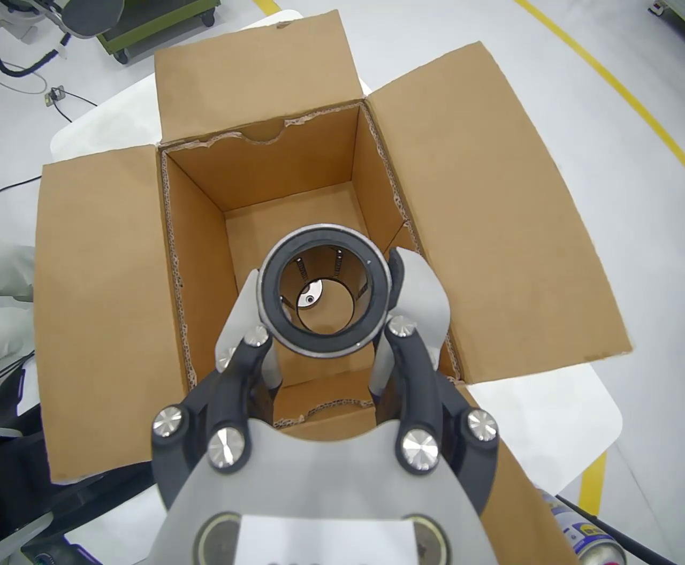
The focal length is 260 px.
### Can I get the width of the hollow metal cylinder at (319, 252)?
48 millimetres.

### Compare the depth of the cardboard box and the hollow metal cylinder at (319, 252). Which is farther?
The cardboard box.

